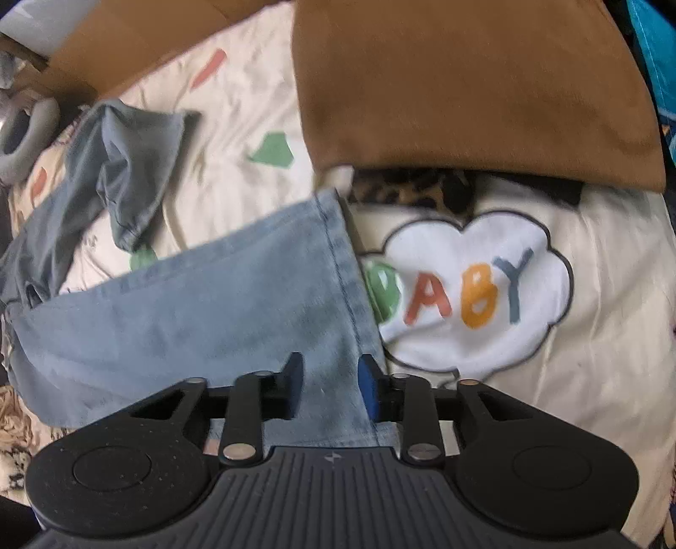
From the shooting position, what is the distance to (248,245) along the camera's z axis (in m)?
0.268

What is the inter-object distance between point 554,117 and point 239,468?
0.226m

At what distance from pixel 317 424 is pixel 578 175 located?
0.253 metres

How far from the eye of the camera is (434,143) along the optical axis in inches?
6.78

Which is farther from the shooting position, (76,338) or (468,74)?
(76,338)

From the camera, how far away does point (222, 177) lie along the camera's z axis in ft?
0.990

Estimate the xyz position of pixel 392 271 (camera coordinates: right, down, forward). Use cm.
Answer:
(4.1, -0.8, 21.0)

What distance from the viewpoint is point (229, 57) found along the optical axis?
34.4 centimetres

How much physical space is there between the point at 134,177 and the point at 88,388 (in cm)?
30.6

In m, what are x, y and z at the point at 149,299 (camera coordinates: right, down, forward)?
(-0.204, 0.017, 0.309)

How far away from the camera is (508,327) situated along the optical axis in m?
0.184

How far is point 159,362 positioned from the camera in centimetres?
29.1

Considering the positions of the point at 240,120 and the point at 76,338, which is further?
the point at 76,338

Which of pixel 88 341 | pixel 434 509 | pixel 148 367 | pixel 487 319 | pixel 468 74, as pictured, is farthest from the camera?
pixel 88 341

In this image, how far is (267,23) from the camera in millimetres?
319

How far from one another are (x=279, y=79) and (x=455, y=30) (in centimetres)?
22.1

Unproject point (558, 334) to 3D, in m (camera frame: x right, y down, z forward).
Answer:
(0.152, 0.034, 0.168)

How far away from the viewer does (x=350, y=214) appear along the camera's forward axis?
239mm

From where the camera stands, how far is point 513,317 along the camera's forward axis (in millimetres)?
183

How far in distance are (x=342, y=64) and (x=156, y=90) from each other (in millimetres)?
428

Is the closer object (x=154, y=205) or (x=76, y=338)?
(x=154, y=205)

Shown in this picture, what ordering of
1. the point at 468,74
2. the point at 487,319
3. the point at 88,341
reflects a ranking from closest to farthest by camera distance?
the point at 468,74 → the point at 487,319 → the point at 88,341

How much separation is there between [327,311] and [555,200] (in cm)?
18.9
